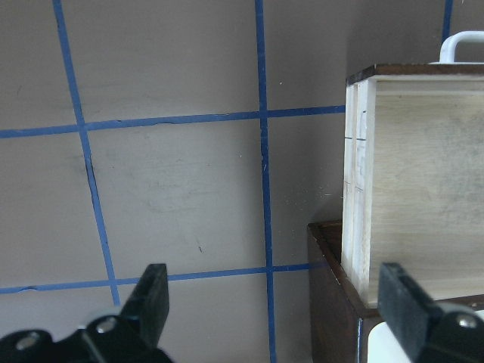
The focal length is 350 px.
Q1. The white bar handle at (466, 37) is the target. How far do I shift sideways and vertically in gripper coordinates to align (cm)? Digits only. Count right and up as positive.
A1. (18.7, 13.4)

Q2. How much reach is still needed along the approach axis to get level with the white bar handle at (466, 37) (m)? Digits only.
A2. 0.205

